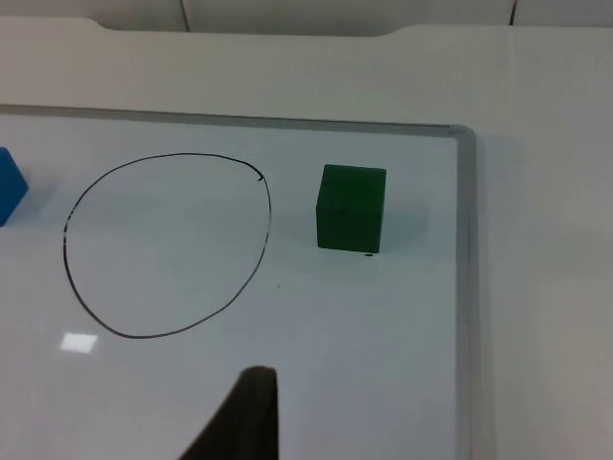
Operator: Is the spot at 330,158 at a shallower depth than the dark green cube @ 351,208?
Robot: No.
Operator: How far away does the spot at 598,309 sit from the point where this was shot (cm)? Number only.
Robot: 43.8
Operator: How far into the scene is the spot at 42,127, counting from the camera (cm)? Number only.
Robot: 63.4
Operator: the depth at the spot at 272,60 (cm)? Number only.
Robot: 69.8
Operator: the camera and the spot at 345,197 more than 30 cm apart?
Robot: Yes.
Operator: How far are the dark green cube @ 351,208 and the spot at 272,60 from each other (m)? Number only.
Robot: 0.312
